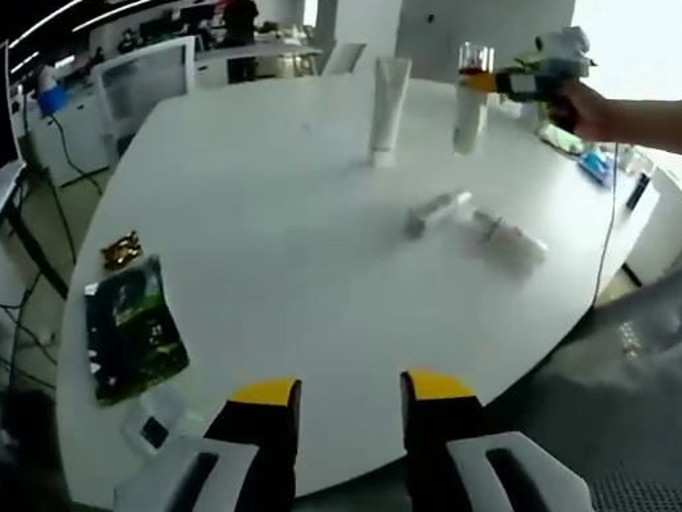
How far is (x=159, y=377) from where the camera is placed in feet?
0.62

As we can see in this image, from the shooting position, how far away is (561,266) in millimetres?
311

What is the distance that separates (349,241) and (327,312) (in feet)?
0.32

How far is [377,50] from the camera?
240.4 cm

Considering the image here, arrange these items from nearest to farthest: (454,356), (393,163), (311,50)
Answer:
(454,356) < (393,163) < (311,50)

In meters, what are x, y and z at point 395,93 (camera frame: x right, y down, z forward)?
(0.078, -0.236, 0.354)

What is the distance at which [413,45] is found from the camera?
2726 millimetres

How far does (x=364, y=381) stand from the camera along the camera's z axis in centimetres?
21.0

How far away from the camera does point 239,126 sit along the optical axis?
0.55 m

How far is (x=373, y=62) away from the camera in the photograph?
2502 millimetres

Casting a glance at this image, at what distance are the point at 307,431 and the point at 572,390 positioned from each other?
273 millimetres

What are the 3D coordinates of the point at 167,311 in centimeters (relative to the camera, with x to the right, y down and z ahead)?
(-17.2, 5.6, 23.5)

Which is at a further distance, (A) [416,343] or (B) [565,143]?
(B) [565,143]

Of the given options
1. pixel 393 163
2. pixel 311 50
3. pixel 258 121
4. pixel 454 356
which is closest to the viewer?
pixel 454 356

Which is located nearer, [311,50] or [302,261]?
[302,261]

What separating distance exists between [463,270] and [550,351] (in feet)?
0.46

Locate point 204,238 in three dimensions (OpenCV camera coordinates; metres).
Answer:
(-0.164, -0.019, 0.307)

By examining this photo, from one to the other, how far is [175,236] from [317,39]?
3.19 m

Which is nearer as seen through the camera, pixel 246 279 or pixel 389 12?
pixel 246 279

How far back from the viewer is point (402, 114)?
2.191 ft

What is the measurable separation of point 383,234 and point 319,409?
21.0 cm

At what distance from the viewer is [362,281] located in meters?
0.28

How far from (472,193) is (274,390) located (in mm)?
428
